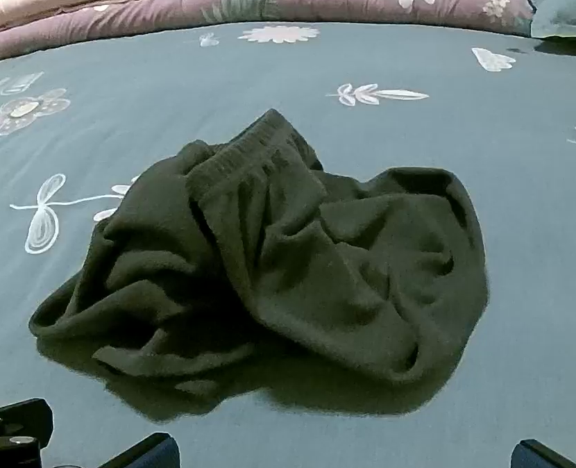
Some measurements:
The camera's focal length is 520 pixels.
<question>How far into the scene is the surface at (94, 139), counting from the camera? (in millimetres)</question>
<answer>603 millimetres</answer>
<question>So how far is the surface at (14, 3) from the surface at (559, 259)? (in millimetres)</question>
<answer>1401 millimetres</answer>
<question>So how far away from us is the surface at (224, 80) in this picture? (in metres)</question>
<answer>0.731 metres</answer>
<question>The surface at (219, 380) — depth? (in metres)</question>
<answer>0.292 metres</answer>
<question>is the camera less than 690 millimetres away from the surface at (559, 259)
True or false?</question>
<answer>true</answer>
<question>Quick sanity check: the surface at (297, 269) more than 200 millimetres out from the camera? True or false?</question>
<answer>true</answer>
